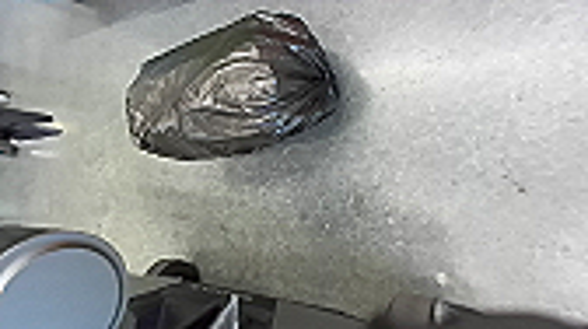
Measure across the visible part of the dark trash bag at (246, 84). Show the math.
Actual span ≈ 34.2 cm
Endpoints: (135, 135), (320, 52)
Span in the image = √((320 - 135)² + (135 - 52)²) = 203 px
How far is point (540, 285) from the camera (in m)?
0.433
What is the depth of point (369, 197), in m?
0.568
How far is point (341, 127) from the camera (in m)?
0.603
